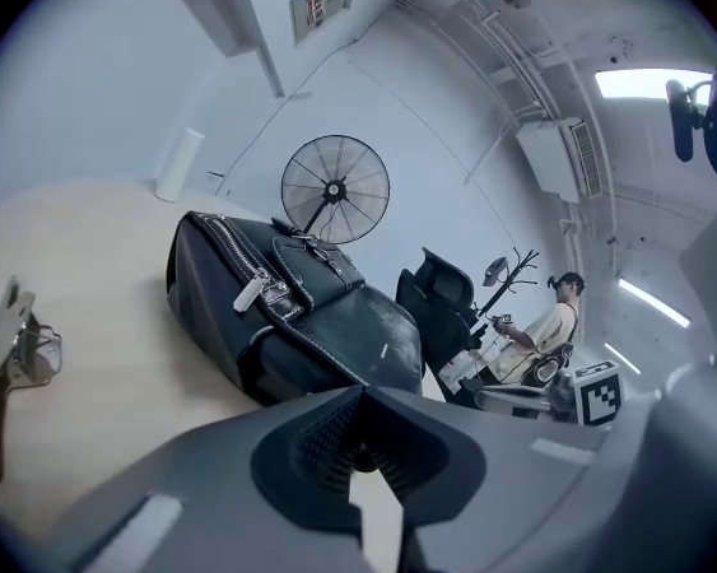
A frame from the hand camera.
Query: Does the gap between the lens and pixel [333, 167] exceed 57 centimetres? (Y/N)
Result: Y
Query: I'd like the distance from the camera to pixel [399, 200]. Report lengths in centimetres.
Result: Roughly 167.8 centimetres.
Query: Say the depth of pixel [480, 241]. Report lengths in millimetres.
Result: Estimated at 2040 millimetres.
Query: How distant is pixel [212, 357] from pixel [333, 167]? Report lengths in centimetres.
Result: 146.7 centimetres or so.
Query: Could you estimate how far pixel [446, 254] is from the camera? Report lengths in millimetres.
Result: 1992 millimetres or so.
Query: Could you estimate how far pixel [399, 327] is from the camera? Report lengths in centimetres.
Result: It's 30.0 centimetres away.
